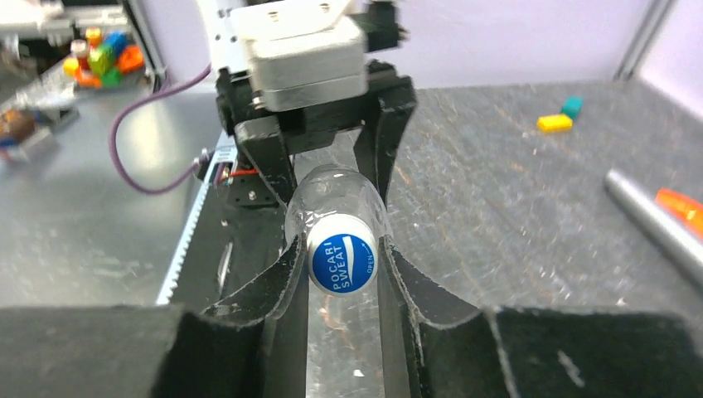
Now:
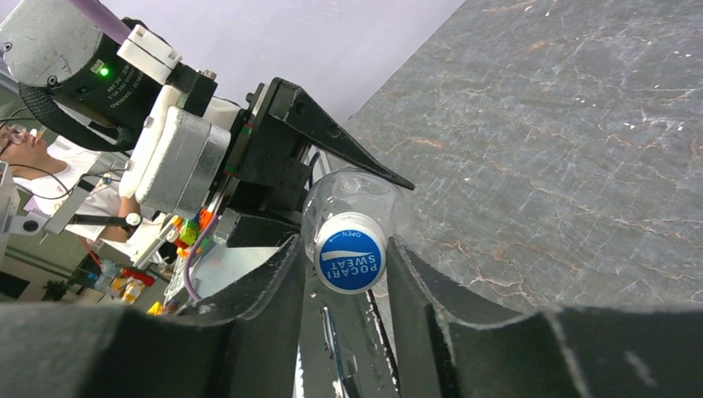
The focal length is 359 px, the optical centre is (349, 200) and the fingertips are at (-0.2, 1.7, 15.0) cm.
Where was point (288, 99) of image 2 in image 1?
[401, 101]
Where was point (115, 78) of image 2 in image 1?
out of view
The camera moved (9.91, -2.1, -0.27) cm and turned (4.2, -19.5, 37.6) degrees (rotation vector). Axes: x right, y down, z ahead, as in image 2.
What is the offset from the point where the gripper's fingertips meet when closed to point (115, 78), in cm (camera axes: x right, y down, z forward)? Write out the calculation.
Same point in image 1: out of view, so can't triangulate
Depth by eye ≈ 18.4 cm
Right of the camera = (x − centre x) × depth / focal length = (115 − 349) × 18.4 / 359 = -12.0 cm
Down from the camera = (y − centre y) × depth / focal length = (78 − 200) × 18.4 / 359 = -6.3 cm
From the fingertips = (right, down, depth) − fingertips = (-12.0, -6.3, 18.4) − (-0.2, 1.7, 15.0) = (-11.8, -8.0, 3.4) cm
Between the fingers? no
